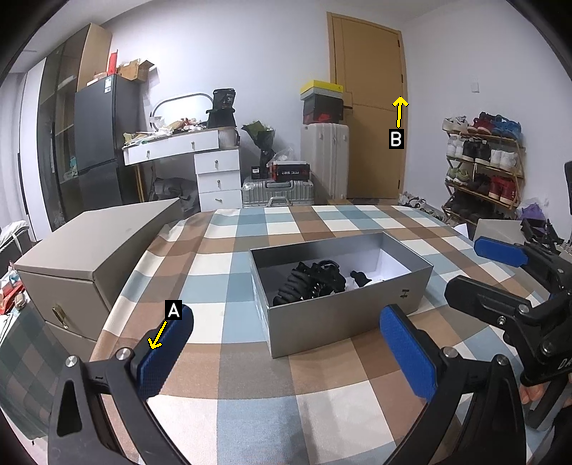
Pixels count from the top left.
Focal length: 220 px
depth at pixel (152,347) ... 7 centimetres
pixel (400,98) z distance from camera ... 179 centimetres
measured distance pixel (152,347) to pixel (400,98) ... 271 centimetres
